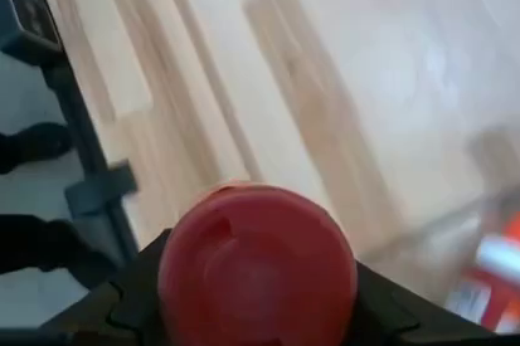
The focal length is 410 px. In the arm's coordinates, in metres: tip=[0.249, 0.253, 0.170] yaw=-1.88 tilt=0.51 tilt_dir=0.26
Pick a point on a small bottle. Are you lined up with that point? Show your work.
Small bottle: pixel (256, 283)
Where the gripper would land: (239, 247)
Offset right in the picture: about 0.010 m
Offset up in the picture: about -0.002 m
Picture right, in the arm's axes = (cos(yaw), sin(yaw)) = (cos(-1.88), sin(-1.88)) = (-0.304, -0.953)
Picture up, in the arm's axes = (-sin(yaw), cos(yaw)) = (0.953, -0.304)
Move = offset right * picture right + offset up * picture up = 0.010 * (-0.304, -0.953) + (-0.002) * (0.953, -0.304) = (-0.005, -0.009) m
New position = tip + move = (0.249, 0.253) + (-0.005, -0.009) = (0.244, 0.244) m
Length of the move = sqrt((-0.005)^2 + (-0.009)^2) = 0.010 m
Lined up (within 0.02 m)? 0.010 < 0.02, so yes
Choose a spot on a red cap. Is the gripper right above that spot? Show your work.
Red cap: pixel (256, 239)
Where the gripper would land: (239, 247)
Offset right in the picture: about 0.011 m
Offset up in the picture: about 0.006 m
Picture right, in the arm's axes = (cos(yaw), sin(yaw)) = (cos(-1.88), sin(-1.88)) = (-0.304, -0.953)
Picture up, in the arm's axes = (-sin(yaw), cos(yaw)) = (0.953, -0.304)
Move = offset right * picture right + offset up * picture up = 0.011 * (-0.304, -0.953) + 0.006 * (0.953, -0.304) = (0.002, -0.012) m
New position = tip + move = (0.249, 0.253) + (0.002, -0.012) = (0.251, 0.241) m
Length of the move = sqrt(0.002^2 + (-0.012)^2) = 0.012 m
Lined up (within 0.02 m)? 0.012 < 0.02, so yes
